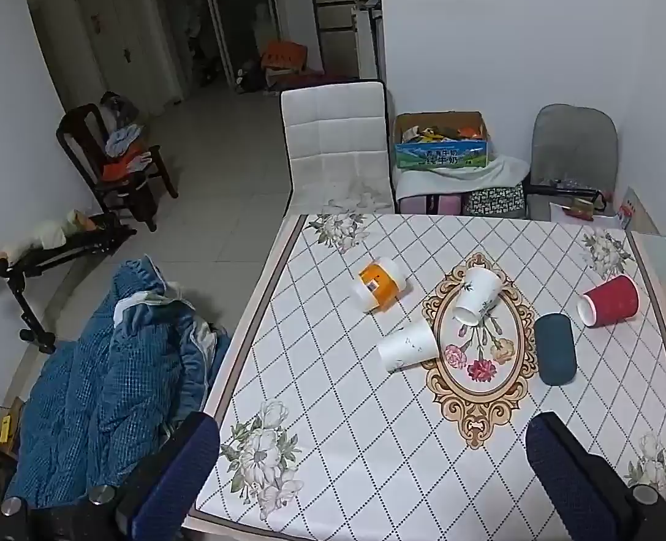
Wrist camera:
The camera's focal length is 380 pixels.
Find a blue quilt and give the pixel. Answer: (105, 378)
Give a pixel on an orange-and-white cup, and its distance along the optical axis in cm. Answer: (378, 285), 64.7 cm
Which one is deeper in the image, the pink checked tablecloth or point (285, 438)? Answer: not visible
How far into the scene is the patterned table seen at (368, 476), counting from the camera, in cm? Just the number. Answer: 48.0
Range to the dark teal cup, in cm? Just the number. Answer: 52.0
